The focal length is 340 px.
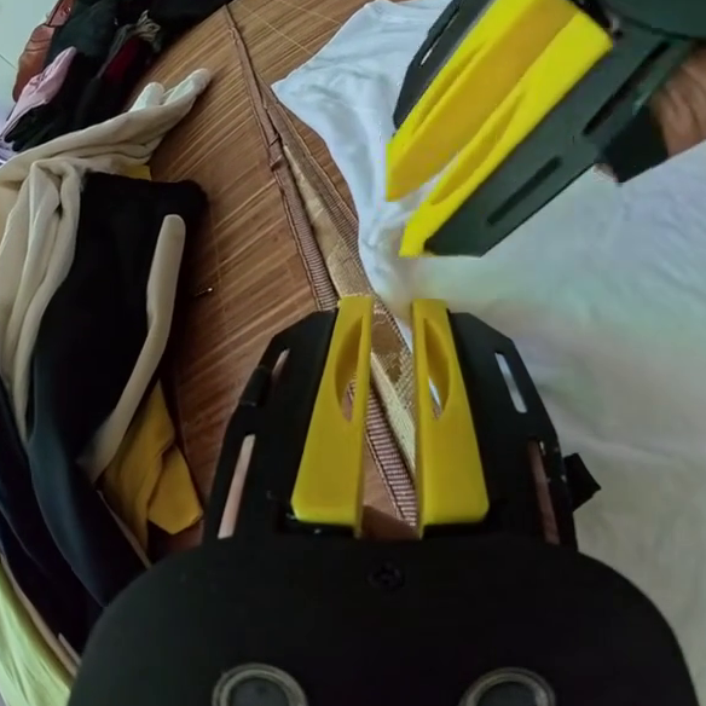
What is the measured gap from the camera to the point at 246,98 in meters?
0.389

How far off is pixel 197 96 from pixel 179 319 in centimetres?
47.0

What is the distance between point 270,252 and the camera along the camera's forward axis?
28.1cm

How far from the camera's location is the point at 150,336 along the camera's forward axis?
26.7 cm

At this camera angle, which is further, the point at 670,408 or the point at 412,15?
the point at 412,15

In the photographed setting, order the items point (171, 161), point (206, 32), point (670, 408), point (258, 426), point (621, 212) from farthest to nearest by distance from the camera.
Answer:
1. point (206, 32)
2. point (171, 161)
3. point (621, 212)
4. point (670, 408)
5. point (258, 426)

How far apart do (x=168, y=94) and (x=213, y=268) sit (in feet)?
1.474

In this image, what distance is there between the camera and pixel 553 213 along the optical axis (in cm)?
18.0

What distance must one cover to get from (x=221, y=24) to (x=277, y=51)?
54.8cm

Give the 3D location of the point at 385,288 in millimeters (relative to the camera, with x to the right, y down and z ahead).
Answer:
(19, -39, 203)

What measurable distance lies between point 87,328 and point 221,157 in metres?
0.260

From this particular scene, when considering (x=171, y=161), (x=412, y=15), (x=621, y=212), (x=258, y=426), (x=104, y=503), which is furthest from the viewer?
(x=171, y=161)

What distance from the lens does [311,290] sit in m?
0.250

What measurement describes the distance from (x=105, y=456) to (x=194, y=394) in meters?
0.096

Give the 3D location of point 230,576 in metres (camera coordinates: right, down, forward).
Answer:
(-0.022, 0.039, 0.051)

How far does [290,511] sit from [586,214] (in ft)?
0.733

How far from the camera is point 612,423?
5.46 inches

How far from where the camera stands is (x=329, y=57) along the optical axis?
0.314m

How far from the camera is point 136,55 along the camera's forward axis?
84.7 cm

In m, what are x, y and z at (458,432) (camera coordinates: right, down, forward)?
(0.024, 0.019, 0.077)

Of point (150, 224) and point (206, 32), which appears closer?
point (150, 224)

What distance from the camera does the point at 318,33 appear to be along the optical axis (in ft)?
1.242

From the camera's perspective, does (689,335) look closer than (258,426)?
No
